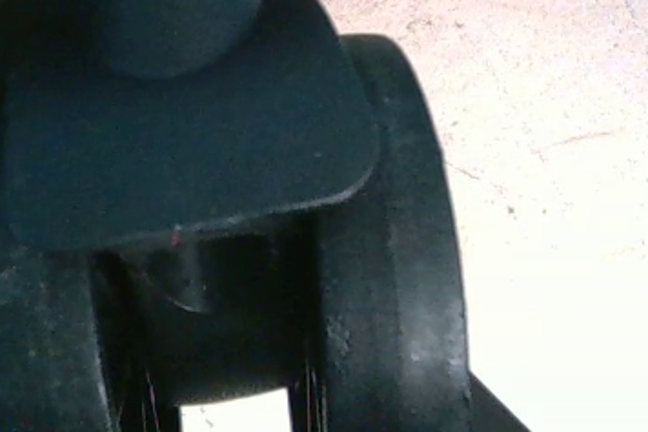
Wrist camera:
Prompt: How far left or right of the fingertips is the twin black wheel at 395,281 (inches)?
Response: 0.6 in right or so.

